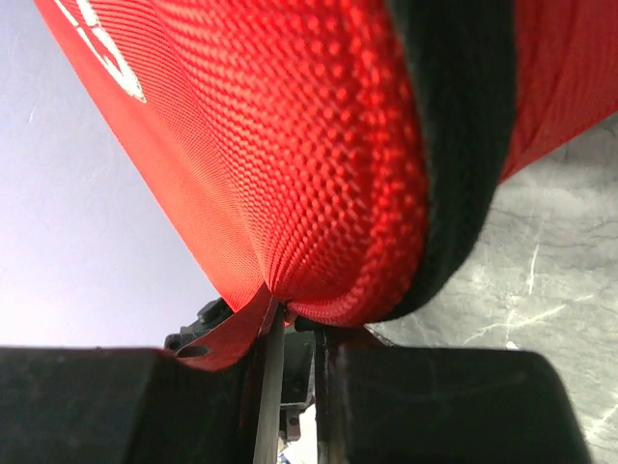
further back: point (x=581, y=307) or point (x=36, y=35): Point (x=36, y=35).
further back: point (x=533, y=252) or point (x=81, y=197): Point (x=81, y=197).
point (x=159, y=213) distance from lens: 780 mm.
camera depth of point (x=74, y=177): 696 mm.
point (x=91, y=278) z distance from camera: 742 mm.
dist point (x=74, y=177) to point (x=159, y=213): 163 mm.
distance between point (x=533, y=252) and point (x=581, y=307): 29 mm.
point (x=36, y=35)–point (x=91, y=278) distance: 438 mm.
